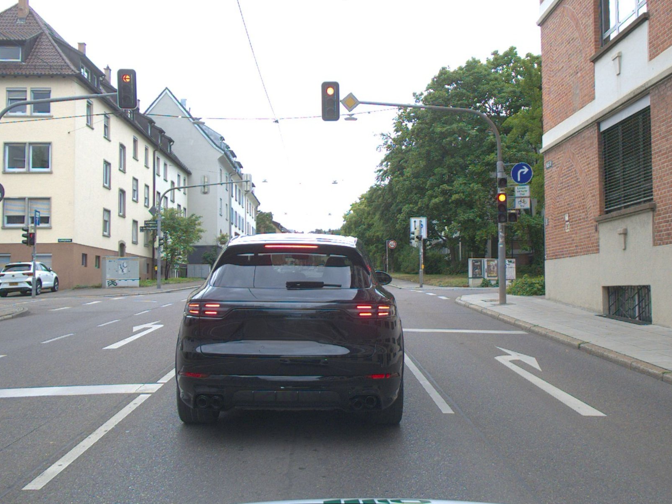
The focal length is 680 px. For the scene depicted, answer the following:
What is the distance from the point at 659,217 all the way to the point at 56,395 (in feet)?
37.1

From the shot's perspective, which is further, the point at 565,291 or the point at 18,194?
the point at 18,194

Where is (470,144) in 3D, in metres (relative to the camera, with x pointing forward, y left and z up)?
(43.74, -8.69, 6.63)

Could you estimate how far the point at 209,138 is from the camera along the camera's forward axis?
225 feet

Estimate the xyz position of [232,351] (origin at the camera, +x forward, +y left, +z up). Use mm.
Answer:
(5291, 809, -737)

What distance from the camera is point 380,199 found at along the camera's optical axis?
200 feet

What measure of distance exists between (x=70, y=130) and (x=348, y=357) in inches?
1410

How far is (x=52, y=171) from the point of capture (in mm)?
37172

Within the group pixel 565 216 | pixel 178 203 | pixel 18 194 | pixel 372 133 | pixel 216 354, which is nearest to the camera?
pixel 216 354

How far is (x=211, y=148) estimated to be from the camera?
6848 cm

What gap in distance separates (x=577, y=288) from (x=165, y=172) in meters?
47.1

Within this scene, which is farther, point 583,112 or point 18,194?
point 18,194

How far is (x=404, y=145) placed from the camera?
155 ft

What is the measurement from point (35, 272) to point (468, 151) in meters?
29.8

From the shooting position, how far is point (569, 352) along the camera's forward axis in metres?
11.0

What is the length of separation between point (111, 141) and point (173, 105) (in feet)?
87.4

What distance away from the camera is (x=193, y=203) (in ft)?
224

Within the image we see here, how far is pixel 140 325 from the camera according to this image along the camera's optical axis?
1495cm

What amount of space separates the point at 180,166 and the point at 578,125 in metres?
50.8

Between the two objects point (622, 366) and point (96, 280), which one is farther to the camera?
point (96, 280)

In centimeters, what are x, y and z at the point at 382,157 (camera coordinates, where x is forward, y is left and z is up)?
(5425, -370, 719)

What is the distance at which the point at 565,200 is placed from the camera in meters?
18.4

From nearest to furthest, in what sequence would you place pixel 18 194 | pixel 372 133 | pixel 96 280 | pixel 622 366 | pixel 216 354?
pixel 216 354
pixel 622 366
pixel 18 194
pixel 96 280
pixel 372 133
